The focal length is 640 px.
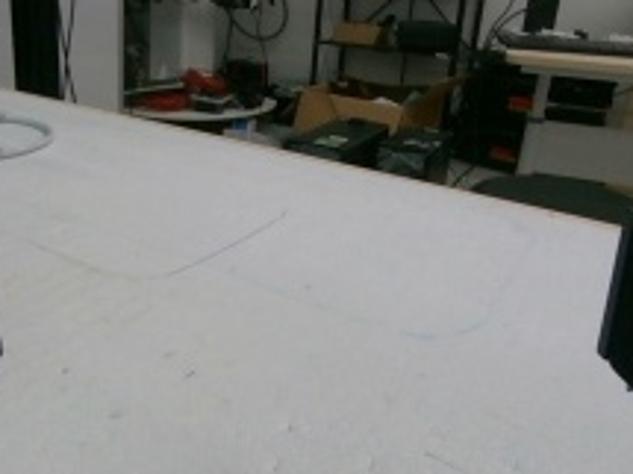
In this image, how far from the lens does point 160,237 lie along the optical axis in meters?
0.337

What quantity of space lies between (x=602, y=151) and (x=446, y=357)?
1.706 m

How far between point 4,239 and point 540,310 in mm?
262

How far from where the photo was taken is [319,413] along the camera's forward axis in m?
0.216

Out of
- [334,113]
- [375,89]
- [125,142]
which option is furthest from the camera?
[375,89]

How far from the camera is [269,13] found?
3650mm

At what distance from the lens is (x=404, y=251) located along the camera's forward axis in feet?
1.149

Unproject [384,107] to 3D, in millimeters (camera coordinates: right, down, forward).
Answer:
(268, -530, 2646)

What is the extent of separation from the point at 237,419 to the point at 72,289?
0.363 ft

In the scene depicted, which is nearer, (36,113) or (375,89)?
(36,113)

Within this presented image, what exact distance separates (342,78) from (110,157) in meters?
3.242

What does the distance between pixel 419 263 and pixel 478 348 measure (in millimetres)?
78

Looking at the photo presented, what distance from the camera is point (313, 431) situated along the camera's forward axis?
8.18 inches

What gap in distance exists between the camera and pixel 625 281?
0.303 ft

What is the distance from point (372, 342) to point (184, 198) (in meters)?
0.183

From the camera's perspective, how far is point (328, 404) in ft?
0.727

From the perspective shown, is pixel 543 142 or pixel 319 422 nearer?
pixel 319 422

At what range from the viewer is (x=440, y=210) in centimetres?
41.5

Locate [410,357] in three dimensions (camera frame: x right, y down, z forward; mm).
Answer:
(35, 46, 255)

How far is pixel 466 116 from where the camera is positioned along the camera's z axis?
2.934 m

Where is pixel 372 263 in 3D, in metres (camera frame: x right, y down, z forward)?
(0.027, 0.013, 0.332)

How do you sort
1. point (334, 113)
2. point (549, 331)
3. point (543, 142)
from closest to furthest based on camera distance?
point (549, 331) < point (543, 142) < point (334, 113)

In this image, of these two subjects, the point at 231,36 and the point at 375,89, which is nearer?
the point at 375,89
